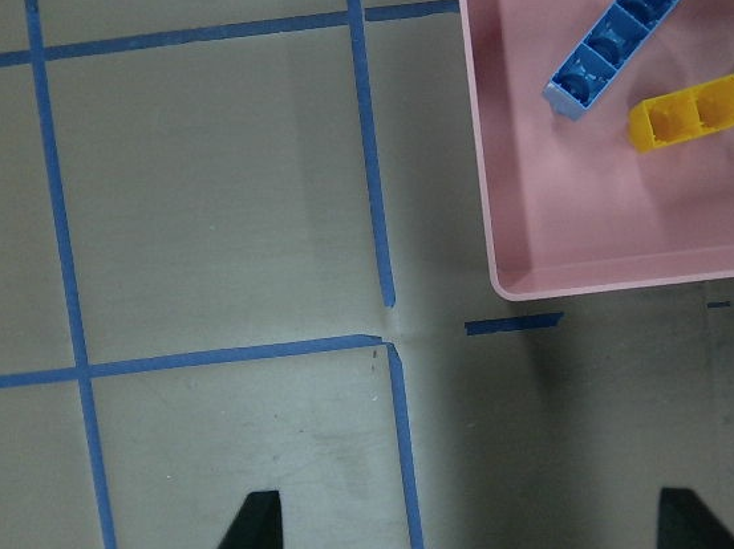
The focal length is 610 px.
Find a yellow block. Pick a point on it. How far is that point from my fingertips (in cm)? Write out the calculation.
Where the fingertips would meet: pixel (473, 495), depth: about 16.0 cm
Yellow block: pixel (706, 108), depth: about 41.8 cm
Forward = object depth - fingertip depth = 41.8 - 16.0 = 25.8 cm
Right of the fingertips: about 17.8 cm
Down from the fingertips: about -17.1 cm
Straight-line distance = sqrt(forward^2 + right^2 + down^2) = sqrt(25.8^2 + 17.8^2 + (-17.1)^2) = 35.7 cm
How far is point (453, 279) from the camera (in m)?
0.466
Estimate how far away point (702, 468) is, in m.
0.471
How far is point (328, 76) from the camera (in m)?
0.459
